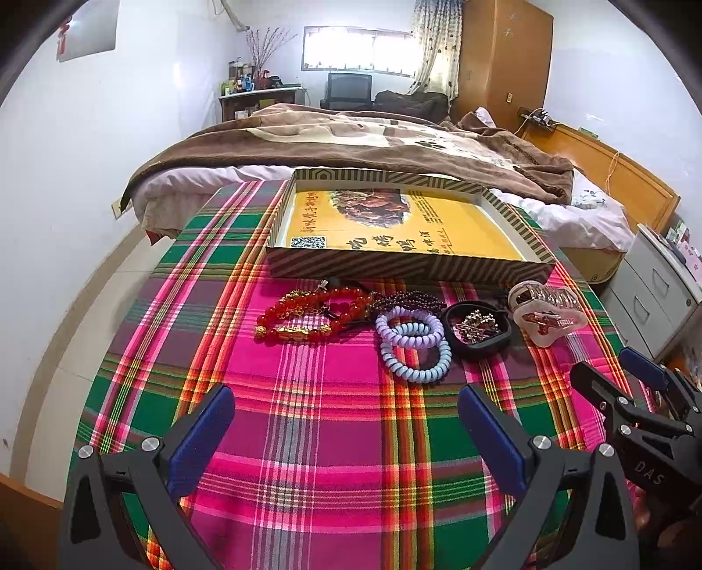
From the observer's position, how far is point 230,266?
259 millimetres

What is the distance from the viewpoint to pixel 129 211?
107.7 centimetres

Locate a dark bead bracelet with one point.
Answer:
[408, 301]

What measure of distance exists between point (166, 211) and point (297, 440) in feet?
2.377

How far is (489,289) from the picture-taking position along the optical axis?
10.20 inches

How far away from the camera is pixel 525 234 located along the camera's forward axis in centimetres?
30.7

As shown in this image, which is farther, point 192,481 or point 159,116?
point 159,116

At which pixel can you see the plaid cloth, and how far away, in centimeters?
(307, 439), 15.0 centimeters

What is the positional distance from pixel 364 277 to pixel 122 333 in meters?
0.245

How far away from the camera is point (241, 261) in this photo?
0.871 feet

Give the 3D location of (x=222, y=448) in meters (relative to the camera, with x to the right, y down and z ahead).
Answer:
(-0.078, 0.088, 0.138)

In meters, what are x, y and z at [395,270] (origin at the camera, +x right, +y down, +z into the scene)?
(0.044, -0.034, 0.249)

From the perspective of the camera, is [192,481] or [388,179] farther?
[388,179]

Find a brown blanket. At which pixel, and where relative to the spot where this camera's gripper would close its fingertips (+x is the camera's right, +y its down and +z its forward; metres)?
(351, 140), offset (0.013, -0.636, 0.714)

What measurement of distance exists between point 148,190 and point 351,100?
231.4 centimetres

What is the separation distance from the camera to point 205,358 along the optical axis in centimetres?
18.2

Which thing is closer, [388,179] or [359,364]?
[359,364]

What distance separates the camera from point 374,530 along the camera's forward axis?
0.364 ft

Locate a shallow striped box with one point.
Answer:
(395, 263)

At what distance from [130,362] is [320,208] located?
292mm

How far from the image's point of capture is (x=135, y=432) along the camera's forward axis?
0.427 feet
